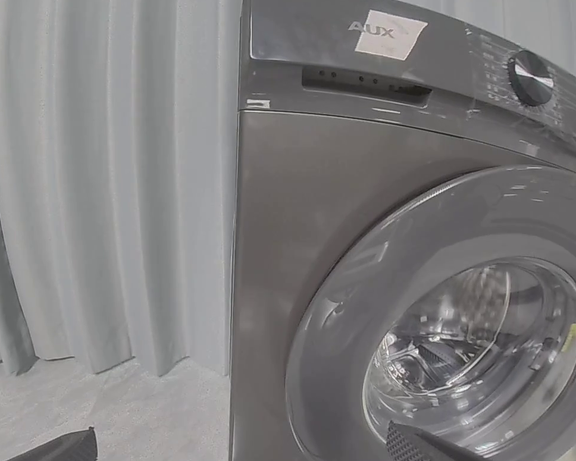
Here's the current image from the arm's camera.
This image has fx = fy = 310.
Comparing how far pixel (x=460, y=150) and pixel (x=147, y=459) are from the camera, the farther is pixel (x=147, y=459).
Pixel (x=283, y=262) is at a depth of 30.1 centimetres.
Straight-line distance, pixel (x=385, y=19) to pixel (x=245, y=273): 27.1 centimetres.
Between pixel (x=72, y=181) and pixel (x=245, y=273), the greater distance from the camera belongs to pixel (x=72, y=181).
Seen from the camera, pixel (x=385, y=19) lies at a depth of 25.5 centimetres.
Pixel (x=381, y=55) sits 25.6 centimetres from the camera.
